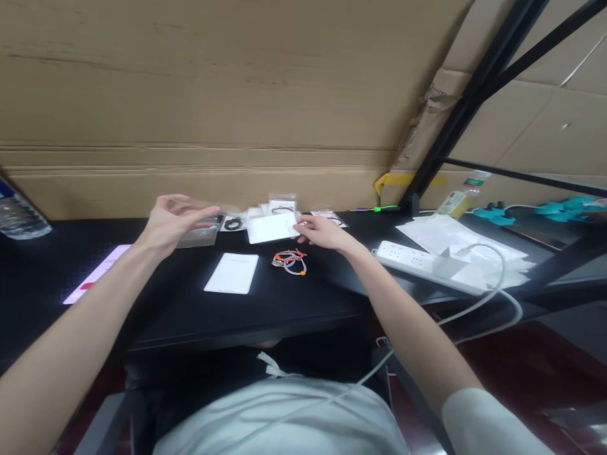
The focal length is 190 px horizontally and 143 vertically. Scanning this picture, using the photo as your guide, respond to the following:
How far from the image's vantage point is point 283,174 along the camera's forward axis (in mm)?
511

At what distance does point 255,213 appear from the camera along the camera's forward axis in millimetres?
510

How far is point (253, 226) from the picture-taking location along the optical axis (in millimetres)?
410

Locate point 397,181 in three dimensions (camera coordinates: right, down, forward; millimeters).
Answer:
(283, -185, 606)

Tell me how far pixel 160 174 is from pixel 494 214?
3.336 ft

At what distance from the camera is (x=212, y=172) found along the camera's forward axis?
1.487 ft

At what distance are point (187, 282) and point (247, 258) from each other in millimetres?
113

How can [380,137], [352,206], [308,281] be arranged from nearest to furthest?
[308,281] → [380,137] → [352,206]

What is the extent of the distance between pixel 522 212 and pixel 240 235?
1.017 m

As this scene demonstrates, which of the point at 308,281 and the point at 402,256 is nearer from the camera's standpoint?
the point at 308,281

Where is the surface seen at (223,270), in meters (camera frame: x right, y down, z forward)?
(-0.146, 0.104, 0.348)

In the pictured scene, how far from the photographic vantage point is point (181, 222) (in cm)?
28.1

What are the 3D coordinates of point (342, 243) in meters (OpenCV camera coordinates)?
(0.062, 0.035, 0.322)

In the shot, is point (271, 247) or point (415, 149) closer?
point (271, 247)

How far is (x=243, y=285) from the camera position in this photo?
32.5 cm

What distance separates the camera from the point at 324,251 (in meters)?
0.431

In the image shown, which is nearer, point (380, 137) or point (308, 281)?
point (308, 281)

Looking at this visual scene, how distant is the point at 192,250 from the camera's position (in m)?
0.387

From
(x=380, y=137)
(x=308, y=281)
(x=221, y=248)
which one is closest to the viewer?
(x=308, y=281)

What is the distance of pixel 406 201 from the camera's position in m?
0.656

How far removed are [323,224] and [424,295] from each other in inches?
9.88

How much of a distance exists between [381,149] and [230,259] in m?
0.542

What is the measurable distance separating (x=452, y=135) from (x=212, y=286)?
2.349 ft
